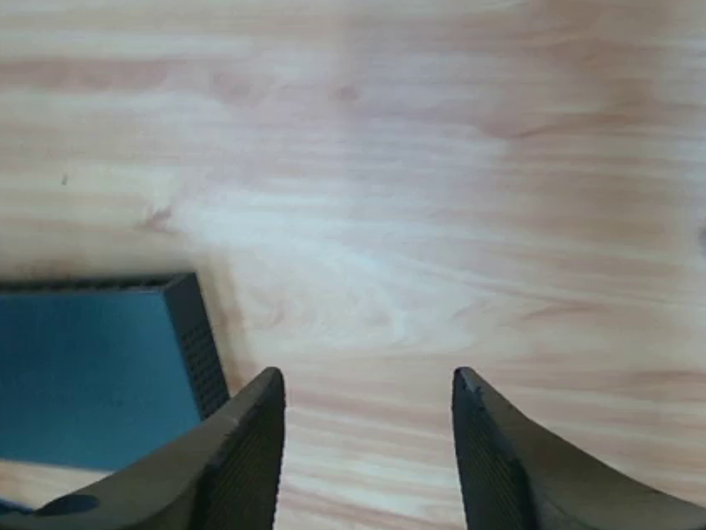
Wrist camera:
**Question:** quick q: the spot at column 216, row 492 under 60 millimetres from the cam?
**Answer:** no

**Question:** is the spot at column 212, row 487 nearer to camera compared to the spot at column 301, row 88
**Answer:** yes

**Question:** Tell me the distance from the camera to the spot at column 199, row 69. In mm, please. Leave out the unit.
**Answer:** 261

